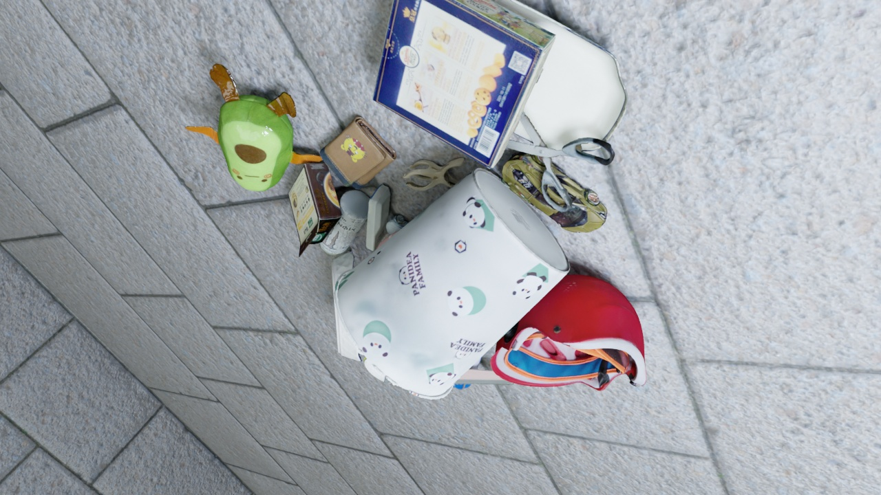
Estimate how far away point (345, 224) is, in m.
1.086
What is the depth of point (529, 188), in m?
0.833
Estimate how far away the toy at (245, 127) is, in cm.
104.2
